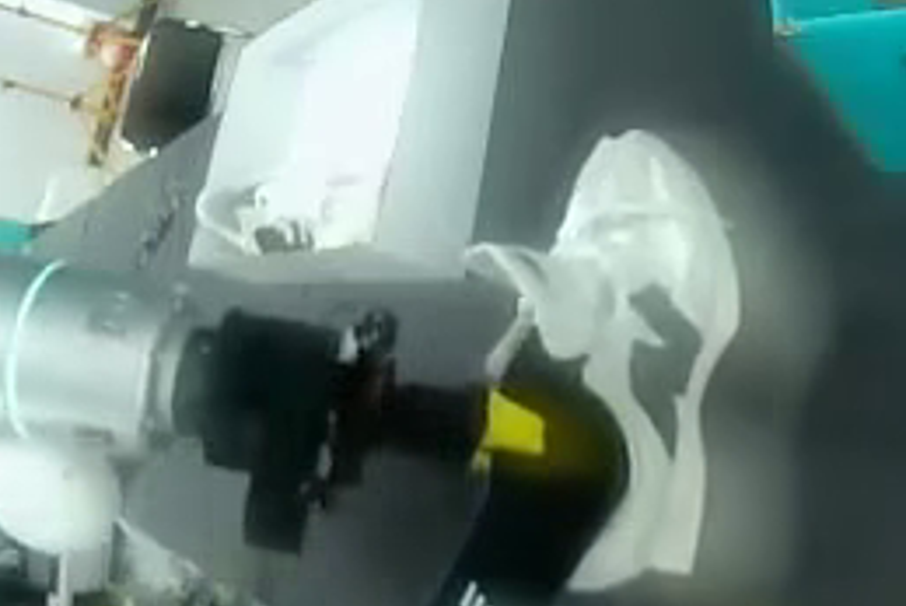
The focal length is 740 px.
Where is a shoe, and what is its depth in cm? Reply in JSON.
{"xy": [634, 285], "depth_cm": 41.0}
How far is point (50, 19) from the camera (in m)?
4.071
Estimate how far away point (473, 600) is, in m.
0.343
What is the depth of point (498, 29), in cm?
62.3
